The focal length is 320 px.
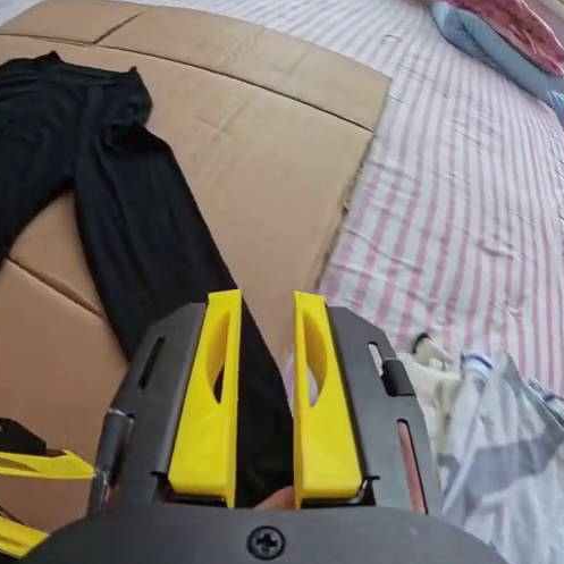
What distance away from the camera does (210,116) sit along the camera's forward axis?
0.708 meters

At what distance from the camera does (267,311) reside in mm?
523

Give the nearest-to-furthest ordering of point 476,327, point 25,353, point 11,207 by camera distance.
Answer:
point 25,353
point 11,207
point 476,327

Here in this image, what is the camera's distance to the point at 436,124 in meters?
0.956

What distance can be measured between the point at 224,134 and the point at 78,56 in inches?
26.14

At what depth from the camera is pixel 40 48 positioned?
0.767 metres

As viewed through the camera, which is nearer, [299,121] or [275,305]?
[275,305]

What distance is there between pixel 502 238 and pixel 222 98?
0.844 m

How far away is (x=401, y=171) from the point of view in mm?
795

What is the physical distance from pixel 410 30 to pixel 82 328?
192.3 centimetres

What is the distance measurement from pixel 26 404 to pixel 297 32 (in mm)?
1421

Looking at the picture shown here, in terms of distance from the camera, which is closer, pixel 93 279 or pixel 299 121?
pixel 93 279

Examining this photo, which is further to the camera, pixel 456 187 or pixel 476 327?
pixel 456 187

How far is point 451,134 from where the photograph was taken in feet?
3.132

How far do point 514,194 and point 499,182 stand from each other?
0.067 m

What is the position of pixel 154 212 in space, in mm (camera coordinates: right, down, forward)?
(-234, -131, 560)

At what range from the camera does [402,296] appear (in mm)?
630

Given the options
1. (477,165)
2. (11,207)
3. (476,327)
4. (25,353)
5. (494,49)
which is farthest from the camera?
(494,49)

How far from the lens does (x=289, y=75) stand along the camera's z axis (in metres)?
0.848

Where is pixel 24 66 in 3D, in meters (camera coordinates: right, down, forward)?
(-0.824, -0.725, 0.696)

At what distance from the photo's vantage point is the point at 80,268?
1.631 feet

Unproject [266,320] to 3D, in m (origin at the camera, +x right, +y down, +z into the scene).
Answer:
(-0.025, 0.062, 0.516)

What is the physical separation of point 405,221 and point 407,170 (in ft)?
0.603
